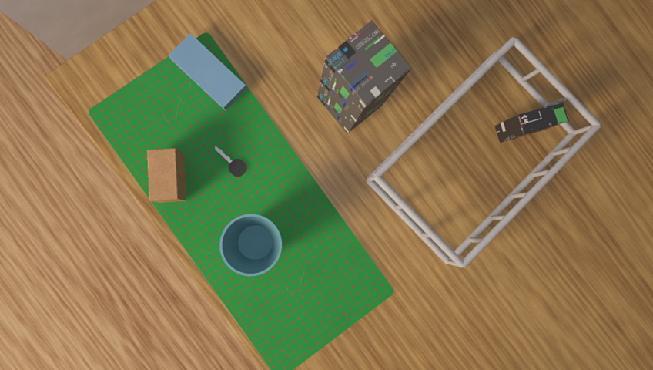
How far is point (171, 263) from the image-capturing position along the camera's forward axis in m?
1.39

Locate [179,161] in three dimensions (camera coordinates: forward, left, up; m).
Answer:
(0.749, 0.208, 0.033)

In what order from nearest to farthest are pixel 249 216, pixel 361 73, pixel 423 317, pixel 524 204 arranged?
1. pixel 361 73
2. pixel 249 216
3. pixel 524 204
4. pixel 423 317

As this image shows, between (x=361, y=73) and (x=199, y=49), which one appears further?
(x=199, y=49)

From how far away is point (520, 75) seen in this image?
827 mm

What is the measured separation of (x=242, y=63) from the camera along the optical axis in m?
0.81

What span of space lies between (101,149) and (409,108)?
0.47m

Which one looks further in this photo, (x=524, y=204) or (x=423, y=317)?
(x=423, y=317)

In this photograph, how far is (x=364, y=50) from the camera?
618mm

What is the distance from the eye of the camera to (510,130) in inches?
30.70

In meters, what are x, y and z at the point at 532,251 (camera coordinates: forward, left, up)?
(0.821, -0.319, -0.103)

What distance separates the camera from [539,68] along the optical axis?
30.06 inches

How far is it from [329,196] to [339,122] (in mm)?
112

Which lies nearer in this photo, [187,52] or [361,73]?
[361,73]

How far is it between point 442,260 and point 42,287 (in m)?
1.07

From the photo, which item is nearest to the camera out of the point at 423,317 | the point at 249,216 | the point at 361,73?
the point at 361,73

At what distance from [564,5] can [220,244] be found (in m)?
0.66

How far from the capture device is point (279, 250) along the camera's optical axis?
2.282ft

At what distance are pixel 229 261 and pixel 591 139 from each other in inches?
23.27

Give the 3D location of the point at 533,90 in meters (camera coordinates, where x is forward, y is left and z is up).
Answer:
(0.827, -0.322, 0.147)

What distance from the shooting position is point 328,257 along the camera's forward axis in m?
0.80

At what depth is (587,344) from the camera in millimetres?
816

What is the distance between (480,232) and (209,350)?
861 mm
